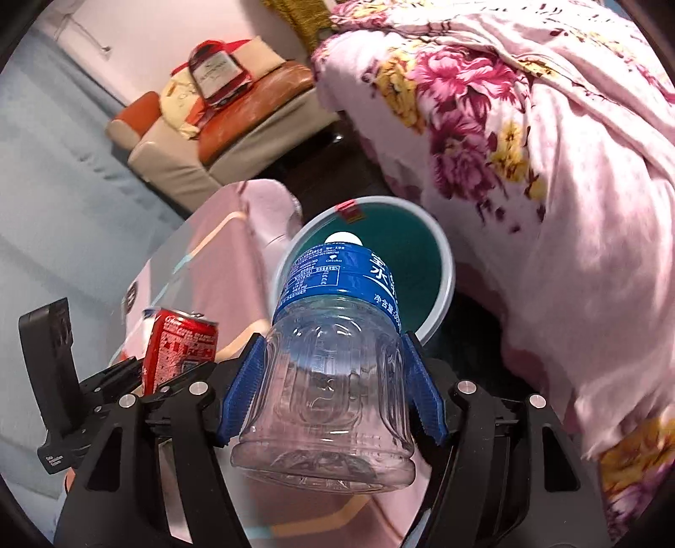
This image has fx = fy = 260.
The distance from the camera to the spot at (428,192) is 32.9 centimeters.
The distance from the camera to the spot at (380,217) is 35.6 centimeters.
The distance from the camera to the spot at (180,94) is 98.7 centimeters.
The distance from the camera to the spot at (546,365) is 23.0 centimeters.
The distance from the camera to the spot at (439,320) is 22.9 centimeters.
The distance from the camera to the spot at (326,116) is 102.6 centimeters.
